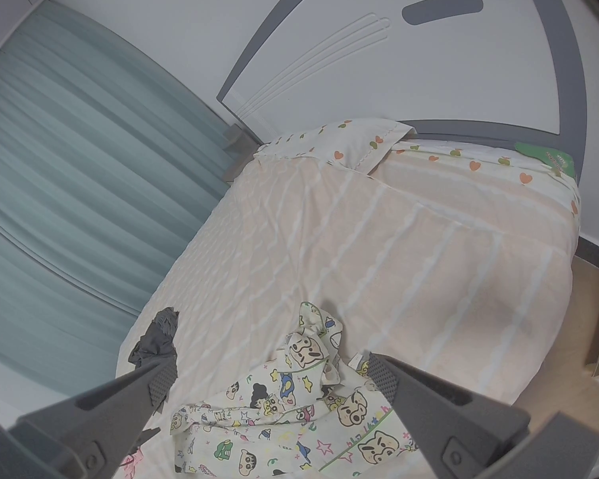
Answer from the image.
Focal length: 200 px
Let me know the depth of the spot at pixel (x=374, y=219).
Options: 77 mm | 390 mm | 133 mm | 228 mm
390 mm
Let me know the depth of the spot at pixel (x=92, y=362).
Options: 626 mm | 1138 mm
1138 mm
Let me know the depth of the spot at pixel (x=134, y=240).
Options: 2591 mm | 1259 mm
1259 mm
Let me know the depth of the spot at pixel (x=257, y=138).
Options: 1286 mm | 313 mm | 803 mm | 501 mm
1286 mm
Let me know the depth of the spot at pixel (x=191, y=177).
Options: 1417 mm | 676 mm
1417 mm
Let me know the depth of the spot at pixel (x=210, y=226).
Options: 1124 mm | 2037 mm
1124 mm
